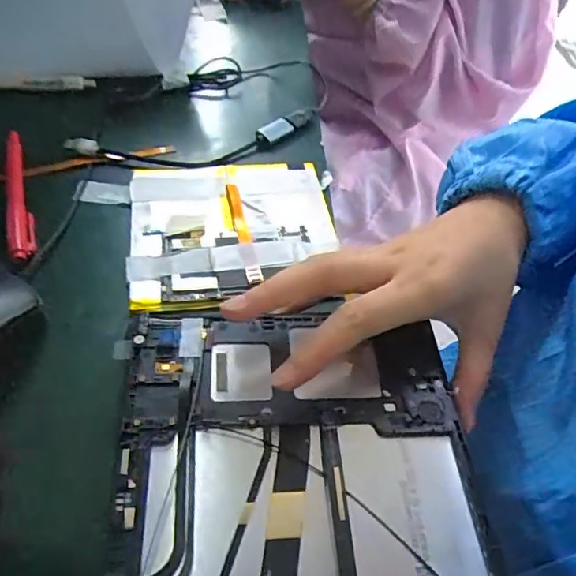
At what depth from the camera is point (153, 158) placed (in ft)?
1.24

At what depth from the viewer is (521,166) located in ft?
0.90

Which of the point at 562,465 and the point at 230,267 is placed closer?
the point at 562,465

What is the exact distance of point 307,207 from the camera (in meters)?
0.36

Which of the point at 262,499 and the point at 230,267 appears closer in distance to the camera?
the point at 262,499

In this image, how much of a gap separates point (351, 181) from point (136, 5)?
385mm

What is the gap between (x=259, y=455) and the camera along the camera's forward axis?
224 mm

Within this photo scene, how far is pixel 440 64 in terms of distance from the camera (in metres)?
0.56

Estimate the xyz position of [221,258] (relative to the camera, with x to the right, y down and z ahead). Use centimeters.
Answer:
(-4.0, -1.8, 31.8)

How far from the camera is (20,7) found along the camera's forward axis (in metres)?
0.44

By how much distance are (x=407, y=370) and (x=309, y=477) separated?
73 mm

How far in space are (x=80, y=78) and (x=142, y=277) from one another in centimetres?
21.7

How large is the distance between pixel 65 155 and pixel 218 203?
115 millimetres

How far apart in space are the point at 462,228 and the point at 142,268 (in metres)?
0.18

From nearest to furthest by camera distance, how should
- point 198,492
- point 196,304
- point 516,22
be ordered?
point 198,492, point 196,304, point 516,22

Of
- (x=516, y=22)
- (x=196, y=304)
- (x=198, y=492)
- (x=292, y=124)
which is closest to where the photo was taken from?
(x=198, y=492)

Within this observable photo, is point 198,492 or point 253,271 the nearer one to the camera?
point 198,492

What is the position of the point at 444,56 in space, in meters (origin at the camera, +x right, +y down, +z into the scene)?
(0.165, -0.244, 0.557)

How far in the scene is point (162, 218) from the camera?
1.121 ft

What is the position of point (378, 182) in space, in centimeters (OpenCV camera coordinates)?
(12.8, -14.9, 74.9)

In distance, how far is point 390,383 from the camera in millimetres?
253

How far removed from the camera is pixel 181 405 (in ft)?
0.76

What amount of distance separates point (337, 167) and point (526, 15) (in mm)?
280
